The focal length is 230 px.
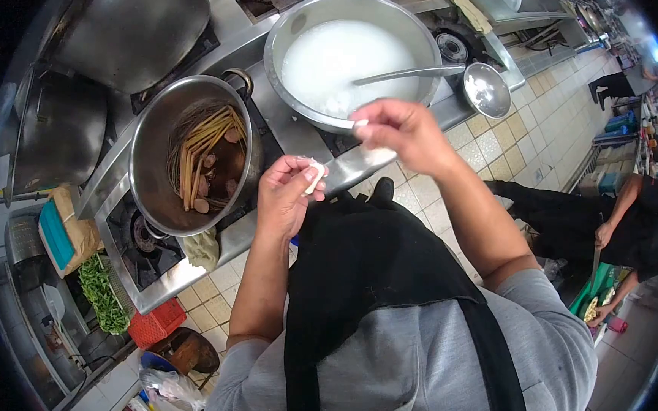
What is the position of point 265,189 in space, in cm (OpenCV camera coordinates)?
(-8.8, -2.3, 31.8)

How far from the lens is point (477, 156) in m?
1.322

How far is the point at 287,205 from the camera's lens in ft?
1.007

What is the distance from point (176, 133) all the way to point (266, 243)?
0.405 meters

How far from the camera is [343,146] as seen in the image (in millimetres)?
558

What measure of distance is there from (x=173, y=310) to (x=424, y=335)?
181.8 centimetres

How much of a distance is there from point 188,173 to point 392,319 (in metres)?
0.541

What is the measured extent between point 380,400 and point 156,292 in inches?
30.73

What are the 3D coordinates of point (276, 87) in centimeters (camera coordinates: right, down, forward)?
(-9.5, -21.2, 37.5)

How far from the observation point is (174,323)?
50.35 inches

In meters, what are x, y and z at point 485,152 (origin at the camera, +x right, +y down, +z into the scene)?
(1.064, -0.373, 1.312)

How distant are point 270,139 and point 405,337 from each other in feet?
1.708

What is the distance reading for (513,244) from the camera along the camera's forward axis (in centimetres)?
25.5

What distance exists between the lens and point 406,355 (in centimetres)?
15.0

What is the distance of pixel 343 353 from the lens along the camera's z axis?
172 mm

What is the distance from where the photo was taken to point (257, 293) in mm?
337

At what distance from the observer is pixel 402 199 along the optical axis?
1.355 metres
